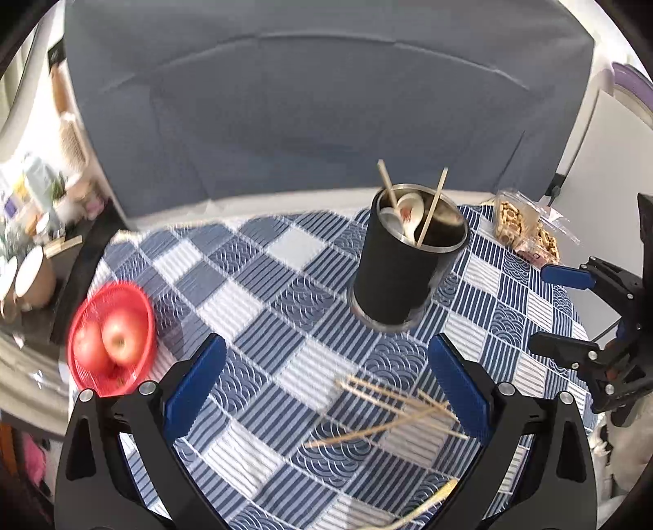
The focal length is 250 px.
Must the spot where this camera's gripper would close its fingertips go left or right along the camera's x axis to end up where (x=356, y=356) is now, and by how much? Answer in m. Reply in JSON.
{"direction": "right", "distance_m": 0.040}

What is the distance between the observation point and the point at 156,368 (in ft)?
0.872

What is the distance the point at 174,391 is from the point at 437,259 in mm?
215

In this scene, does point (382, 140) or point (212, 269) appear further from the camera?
point (382, 140)

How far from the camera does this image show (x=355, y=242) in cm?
42.3

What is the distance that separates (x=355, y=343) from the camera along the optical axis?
0.314 m

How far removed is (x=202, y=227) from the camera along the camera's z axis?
0.432m

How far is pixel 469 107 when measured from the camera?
354 mm

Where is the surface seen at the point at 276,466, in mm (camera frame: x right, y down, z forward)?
(-55, 226, 211)

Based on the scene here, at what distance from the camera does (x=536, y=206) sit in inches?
13.46

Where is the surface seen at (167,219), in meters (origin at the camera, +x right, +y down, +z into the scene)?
(-0.353, -0.103, 0.478)

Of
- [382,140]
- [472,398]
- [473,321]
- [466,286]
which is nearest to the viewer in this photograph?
[472,398]

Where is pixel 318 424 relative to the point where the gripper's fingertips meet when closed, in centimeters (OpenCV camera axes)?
(-0.8, 14.8, 11.7)

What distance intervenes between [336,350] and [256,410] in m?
0.126

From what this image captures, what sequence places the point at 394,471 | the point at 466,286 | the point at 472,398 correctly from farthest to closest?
the point at 466,286 > the point at 394,471 > the point at 472,398

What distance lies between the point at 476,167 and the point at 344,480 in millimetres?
633

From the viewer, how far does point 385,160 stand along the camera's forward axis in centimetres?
45.5

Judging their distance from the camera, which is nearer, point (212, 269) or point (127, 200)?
point (212, 269)

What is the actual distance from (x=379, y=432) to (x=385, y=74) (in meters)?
0.511

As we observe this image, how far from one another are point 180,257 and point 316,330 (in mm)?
264

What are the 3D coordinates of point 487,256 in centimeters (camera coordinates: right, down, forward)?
(31.7, -1.7, 41.9)

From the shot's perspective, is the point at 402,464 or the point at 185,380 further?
the point at 402,464

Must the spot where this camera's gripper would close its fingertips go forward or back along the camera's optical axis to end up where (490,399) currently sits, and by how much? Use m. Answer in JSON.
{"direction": "back", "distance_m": 0.071}

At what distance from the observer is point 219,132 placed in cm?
36.1

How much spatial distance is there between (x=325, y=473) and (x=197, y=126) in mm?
535

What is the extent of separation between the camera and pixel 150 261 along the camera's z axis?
14.69 inches

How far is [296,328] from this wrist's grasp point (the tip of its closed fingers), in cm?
20.3
